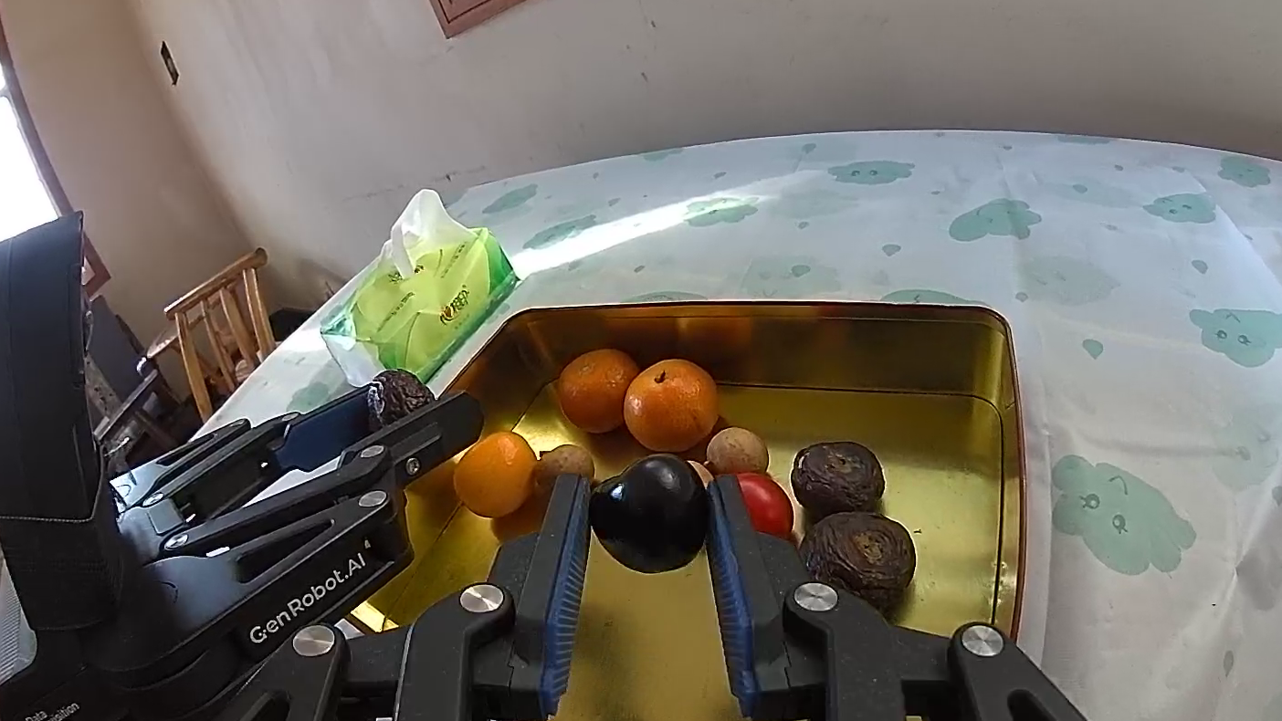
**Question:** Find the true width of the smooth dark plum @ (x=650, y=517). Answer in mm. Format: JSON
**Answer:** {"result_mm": 25}

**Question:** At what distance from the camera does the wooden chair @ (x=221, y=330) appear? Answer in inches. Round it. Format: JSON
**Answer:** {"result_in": 42}

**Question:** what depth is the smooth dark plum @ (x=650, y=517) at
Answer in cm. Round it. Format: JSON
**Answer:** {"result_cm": 11}

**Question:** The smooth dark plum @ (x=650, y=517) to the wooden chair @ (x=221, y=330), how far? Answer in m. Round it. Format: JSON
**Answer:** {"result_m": 1.41}

